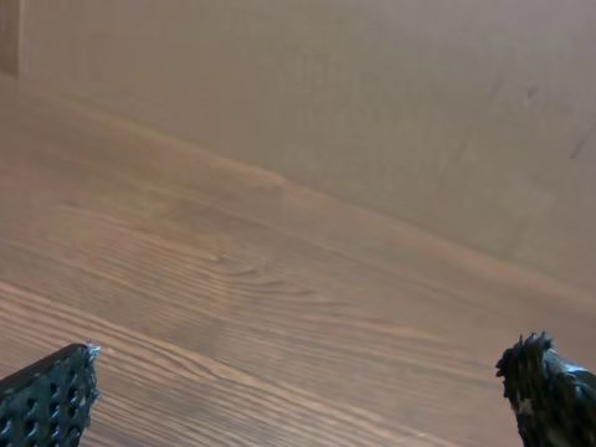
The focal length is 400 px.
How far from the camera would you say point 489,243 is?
0.640 metres

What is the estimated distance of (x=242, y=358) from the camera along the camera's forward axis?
309 millimetres

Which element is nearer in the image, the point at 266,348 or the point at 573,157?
the point at 266,348

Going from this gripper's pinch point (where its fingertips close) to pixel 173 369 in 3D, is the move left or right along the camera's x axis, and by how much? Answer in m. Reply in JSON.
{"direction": "left", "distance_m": 0.085}

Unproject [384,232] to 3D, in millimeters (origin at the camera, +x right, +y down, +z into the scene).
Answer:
(122, 13, 577)

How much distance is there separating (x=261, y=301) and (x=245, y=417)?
11.8cm

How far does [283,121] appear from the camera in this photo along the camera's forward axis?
594 millimetres

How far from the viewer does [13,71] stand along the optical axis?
0.607m

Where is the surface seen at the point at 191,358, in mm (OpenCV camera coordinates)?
(-78, 99, 294)

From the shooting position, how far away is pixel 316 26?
0.537 m

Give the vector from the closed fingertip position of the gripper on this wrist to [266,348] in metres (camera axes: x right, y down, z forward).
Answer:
(-0.023, 0.067, 0.231)

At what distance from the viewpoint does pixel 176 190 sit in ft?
1.602

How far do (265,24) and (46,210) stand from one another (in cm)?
36.2

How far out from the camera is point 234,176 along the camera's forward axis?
568mm

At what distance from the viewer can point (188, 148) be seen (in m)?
0.599

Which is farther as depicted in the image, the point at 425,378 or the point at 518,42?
the point at 518,42

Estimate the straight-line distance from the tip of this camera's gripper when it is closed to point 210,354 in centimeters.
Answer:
22.6

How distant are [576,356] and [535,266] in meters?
0.206

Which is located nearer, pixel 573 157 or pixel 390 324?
pixel 390 324

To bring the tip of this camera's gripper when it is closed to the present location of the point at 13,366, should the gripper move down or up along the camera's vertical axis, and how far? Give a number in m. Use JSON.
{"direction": "down", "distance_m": 0.055}

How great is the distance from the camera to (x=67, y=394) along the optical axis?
7.8 cm

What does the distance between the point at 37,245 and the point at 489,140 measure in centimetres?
56.4

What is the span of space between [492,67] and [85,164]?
530mm

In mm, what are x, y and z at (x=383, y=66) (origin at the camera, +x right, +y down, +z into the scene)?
(115, -213, 549)

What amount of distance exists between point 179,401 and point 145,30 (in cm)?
50.9

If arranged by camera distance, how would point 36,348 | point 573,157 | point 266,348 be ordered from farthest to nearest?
1. point 573,157
2. point 266,348
3. point 36,348

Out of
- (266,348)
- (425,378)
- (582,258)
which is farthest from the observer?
(582,258)
